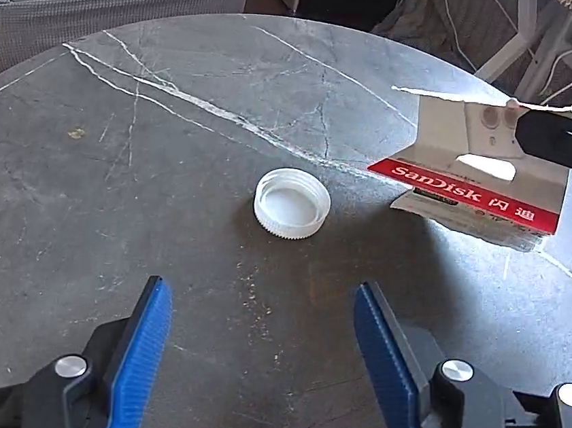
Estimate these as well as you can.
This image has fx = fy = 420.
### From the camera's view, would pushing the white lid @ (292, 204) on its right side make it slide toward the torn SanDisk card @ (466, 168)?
no

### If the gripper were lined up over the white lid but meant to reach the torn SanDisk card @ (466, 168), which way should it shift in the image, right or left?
right

